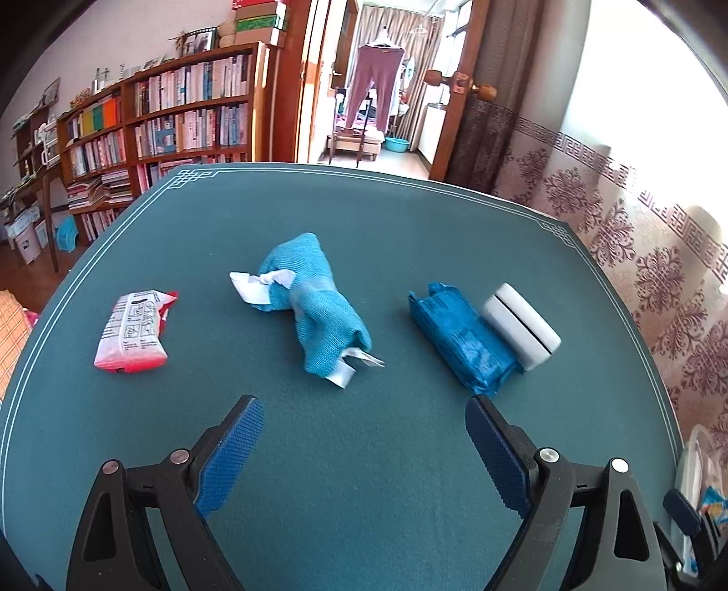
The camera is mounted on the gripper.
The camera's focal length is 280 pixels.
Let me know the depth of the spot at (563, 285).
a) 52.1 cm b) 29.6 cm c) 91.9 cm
b
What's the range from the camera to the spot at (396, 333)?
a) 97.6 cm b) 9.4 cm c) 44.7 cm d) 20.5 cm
d
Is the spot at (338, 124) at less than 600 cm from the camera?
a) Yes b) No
a
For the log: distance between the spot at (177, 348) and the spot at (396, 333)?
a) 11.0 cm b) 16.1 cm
b
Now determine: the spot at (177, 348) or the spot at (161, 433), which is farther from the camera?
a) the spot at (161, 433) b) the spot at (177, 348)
b
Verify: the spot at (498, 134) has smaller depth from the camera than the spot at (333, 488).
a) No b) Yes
a
